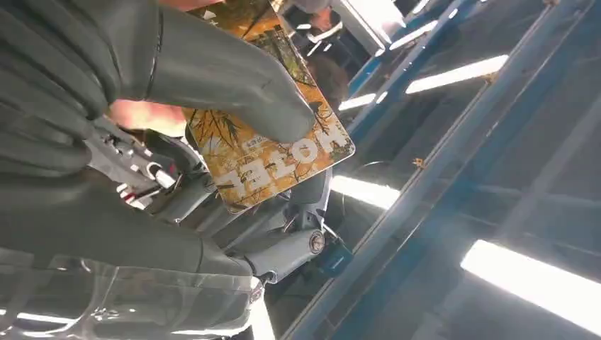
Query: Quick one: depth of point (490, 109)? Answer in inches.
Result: 102.4 in
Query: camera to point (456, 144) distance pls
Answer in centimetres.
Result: 257.3 cm
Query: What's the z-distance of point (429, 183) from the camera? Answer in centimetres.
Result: 255.8 cm
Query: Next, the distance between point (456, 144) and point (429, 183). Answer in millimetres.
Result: 406 mm
